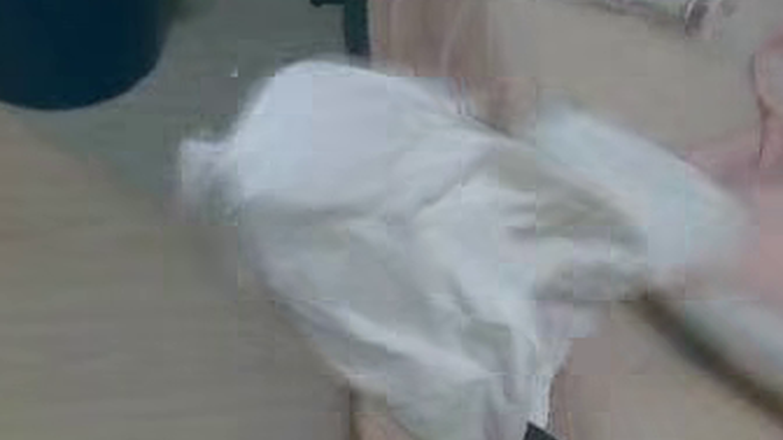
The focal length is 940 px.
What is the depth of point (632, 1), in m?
0.519
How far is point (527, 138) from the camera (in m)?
0.115
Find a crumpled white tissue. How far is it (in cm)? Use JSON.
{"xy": [443, 257], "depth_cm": 9.9}
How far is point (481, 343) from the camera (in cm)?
9.8
